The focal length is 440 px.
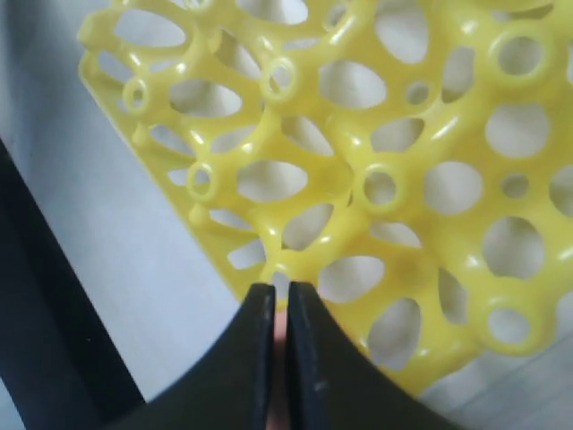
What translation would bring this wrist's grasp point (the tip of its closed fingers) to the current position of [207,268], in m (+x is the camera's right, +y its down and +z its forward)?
(-0.040, 0.006, 0.111)

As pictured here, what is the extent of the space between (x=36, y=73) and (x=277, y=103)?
24.3 centimetres

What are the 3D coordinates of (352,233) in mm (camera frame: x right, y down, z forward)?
(20, 11, 133)

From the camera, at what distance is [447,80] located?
0.15 m

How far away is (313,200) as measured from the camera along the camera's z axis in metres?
0.16

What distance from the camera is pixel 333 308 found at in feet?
0.48

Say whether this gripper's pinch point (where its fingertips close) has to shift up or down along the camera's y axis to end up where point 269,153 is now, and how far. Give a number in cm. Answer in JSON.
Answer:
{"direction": "up", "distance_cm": 4.6}

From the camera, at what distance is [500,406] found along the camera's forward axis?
158 mm

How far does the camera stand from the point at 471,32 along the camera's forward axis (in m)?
0.12

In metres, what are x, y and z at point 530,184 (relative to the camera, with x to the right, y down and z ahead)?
(0.072, -0.003, 0.131)

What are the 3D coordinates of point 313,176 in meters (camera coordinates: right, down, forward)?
(0.010, -0.007, 0.157)

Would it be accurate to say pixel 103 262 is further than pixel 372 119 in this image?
Yes

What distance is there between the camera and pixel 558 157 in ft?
0.40

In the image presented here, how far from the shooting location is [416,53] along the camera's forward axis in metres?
0.16

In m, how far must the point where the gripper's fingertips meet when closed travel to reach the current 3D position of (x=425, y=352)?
0.05

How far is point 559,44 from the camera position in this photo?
10.3 cm

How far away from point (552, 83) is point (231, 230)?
0.11 m

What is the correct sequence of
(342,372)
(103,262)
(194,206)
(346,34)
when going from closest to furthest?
(342,372) → (346,34) → (194,206) → (103,262)

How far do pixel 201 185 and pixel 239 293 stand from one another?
4.2cm

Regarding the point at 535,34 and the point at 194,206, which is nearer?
the point at 535,34

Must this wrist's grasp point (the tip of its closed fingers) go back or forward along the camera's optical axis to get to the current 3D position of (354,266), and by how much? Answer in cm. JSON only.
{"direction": "forward", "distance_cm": 6.3}

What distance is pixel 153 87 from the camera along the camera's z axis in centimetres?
15.8

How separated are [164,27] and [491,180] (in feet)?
0.58

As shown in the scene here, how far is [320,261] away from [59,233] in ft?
0.75

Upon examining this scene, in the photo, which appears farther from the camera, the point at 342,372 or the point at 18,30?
the point at 18,30

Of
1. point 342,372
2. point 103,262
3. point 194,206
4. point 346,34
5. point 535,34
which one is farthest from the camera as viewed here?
point 103,262

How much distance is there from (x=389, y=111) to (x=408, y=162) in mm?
31
